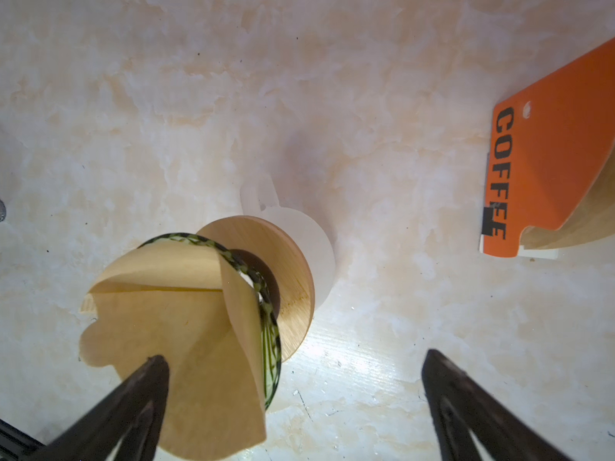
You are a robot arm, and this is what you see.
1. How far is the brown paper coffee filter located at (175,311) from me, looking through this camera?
146 mm, roughly.
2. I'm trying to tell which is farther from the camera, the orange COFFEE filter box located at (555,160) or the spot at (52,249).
That would be the spot at (52,249).
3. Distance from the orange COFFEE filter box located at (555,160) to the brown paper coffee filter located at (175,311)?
That's roughly 223 mm.
